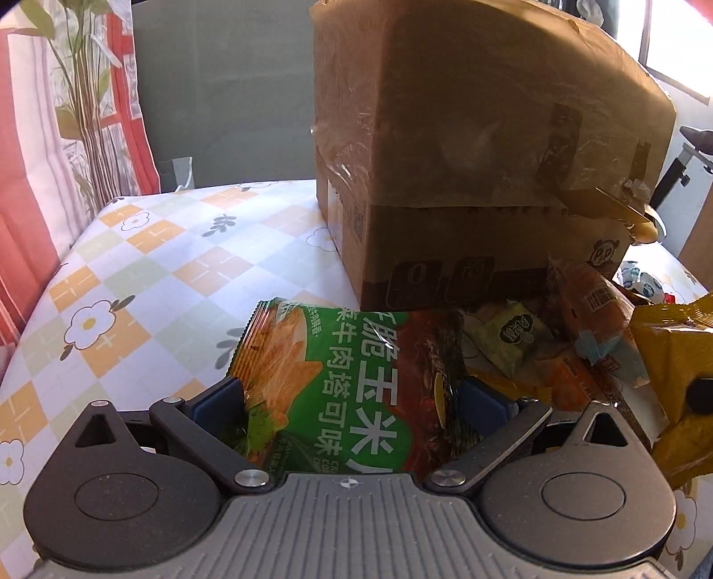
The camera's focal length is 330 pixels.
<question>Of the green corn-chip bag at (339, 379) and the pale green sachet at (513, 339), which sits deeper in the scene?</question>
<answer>The pale green sachet</answer>
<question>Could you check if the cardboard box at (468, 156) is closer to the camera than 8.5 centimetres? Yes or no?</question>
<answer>No</answer>
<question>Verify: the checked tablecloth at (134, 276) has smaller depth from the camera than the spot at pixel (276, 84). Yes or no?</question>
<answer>Yes</answer>
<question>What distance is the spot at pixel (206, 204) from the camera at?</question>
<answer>Approx. 36.8 centimetres</answer>
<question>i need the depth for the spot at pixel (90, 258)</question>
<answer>Approx. 28.3 centimetres</answer>
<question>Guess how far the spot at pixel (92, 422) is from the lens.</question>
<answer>Approx. 7.0 centimetres</answer>
